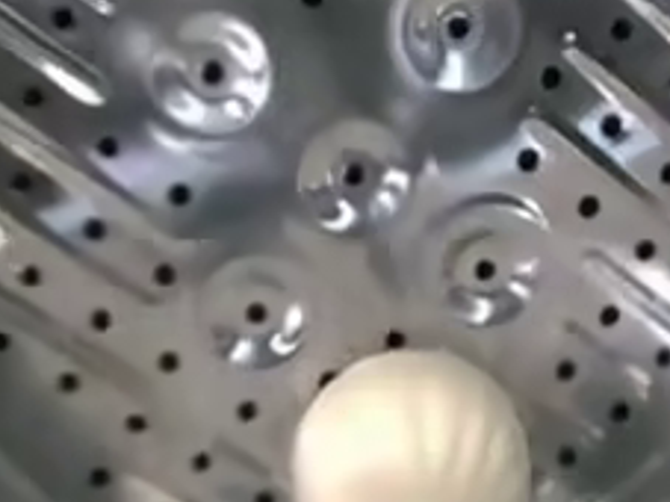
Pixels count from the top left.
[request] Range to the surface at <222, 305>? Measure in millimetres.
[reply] 300mm
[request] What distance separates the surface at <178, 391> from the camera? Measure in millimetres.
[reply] 305mm
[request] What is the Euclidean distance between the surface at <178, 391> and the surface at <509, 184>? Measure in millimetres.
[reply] 120mm
